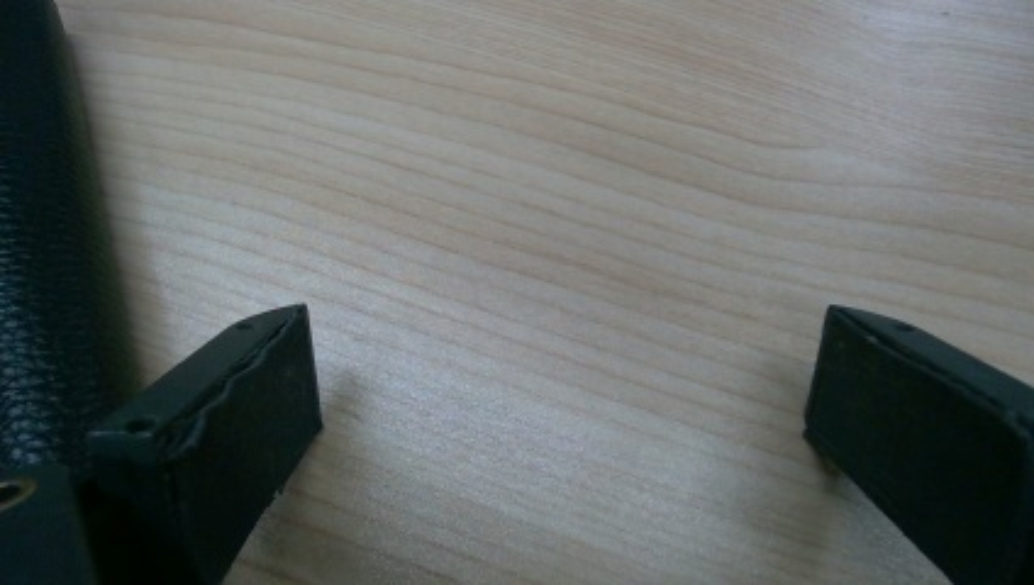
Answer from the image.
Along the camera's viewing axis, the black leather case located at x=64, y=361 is 0.085 m out.
